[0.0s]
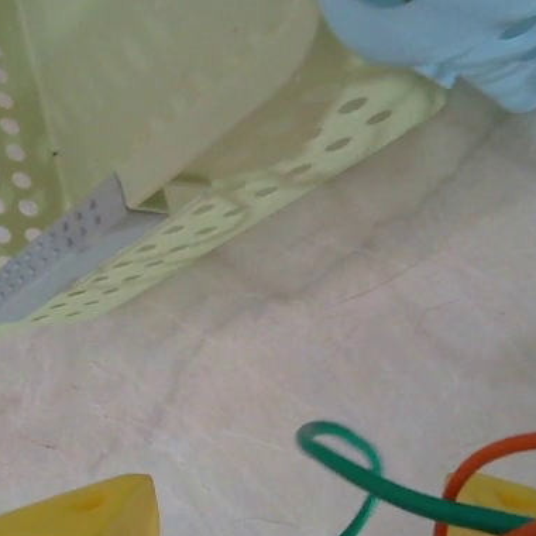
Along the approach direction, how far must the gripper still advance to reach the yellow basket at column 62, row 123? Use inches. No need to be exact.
9
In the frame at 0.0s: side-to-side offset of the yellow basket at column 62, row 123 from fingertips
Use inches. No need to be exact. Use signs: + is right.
-5
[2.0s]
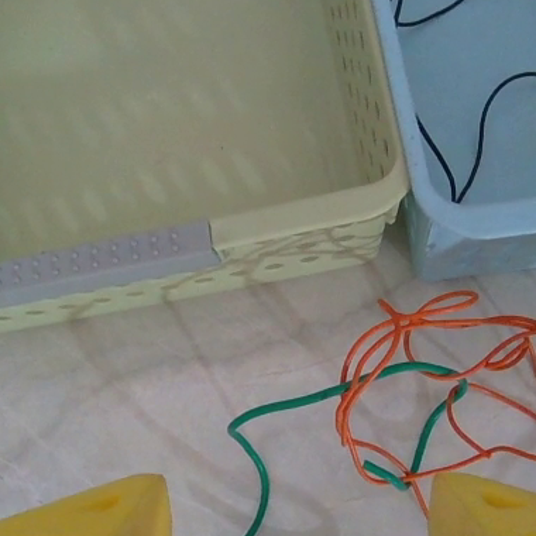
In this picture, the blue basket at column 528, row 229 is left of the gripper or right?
right
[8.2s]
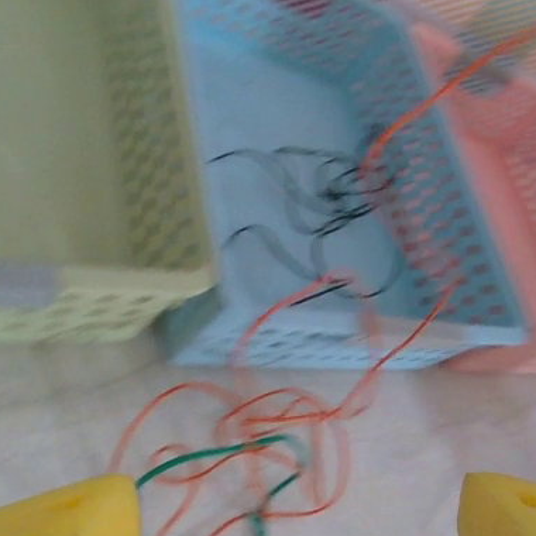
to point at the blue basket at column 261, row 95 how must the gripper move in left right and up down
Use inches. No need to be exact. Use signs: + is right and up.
[-1, 1]
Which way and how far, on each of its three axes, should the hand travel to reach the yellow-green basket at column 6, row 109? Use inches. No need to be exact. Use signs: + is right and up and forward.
[-6, 1, 10]
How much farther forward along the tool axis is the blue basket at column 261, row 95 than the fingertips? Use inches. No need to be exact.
15
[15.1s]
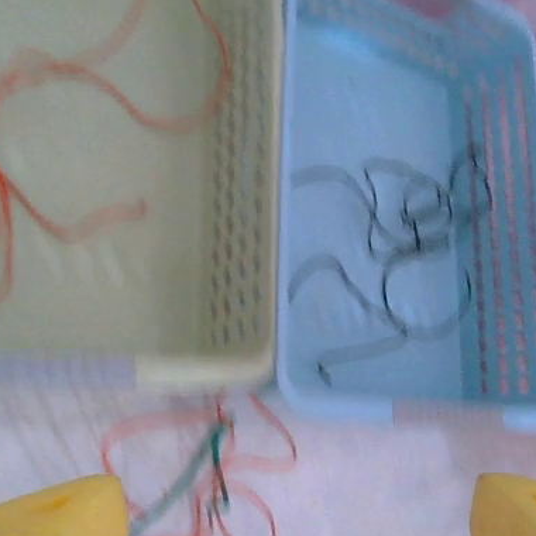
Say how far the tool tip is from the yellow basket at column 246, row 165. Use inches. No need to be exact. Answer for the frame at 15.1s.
9
